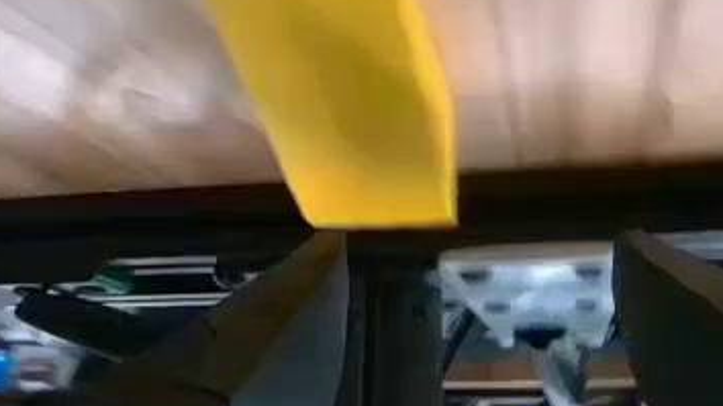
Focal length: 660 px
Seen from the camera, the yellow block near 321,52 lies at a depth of 0.10 m.
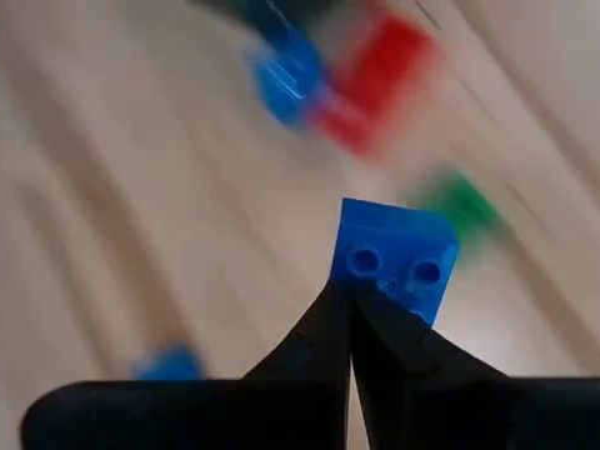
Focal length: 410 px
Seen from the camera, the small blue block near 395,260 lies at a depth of 0.10 m.
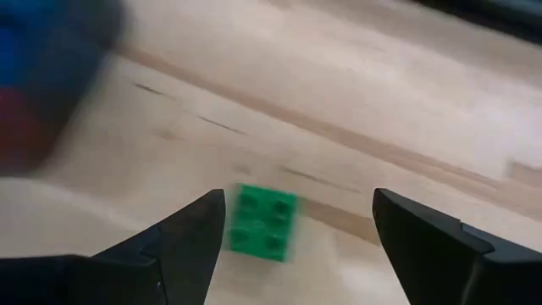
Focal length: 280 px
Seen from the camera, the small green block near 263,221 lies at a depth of 0.13 m.
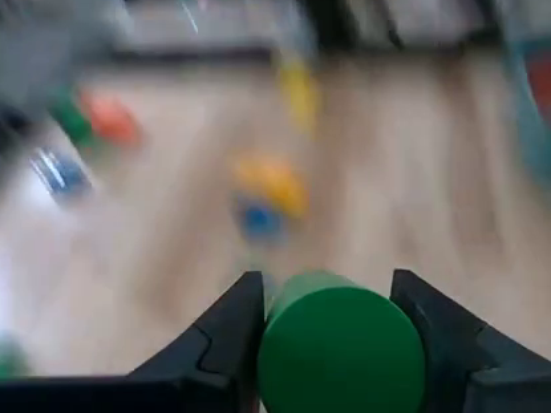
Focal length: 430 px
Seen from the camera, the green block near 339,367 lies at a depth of 0.08 m.
